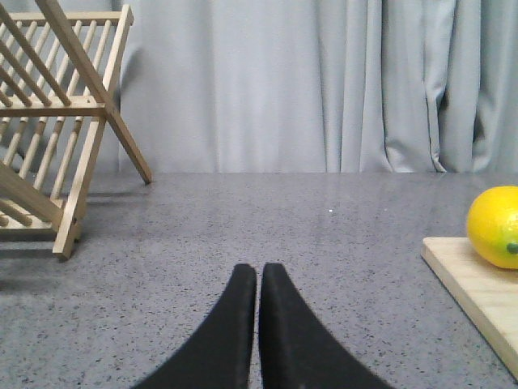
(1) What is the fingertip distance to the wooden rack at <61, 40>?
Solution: ~14.2 in
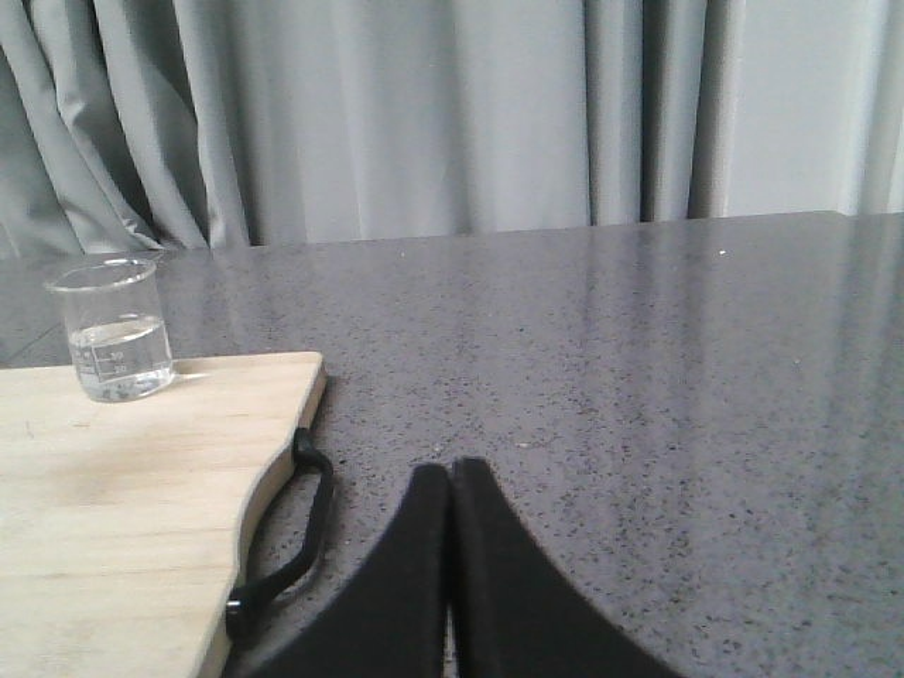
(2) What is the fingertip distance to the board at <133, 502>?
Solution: ~7.7 in
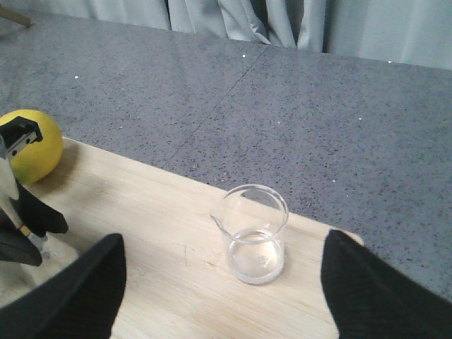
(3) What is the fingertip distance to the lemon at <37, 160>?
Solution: ~11.0 in
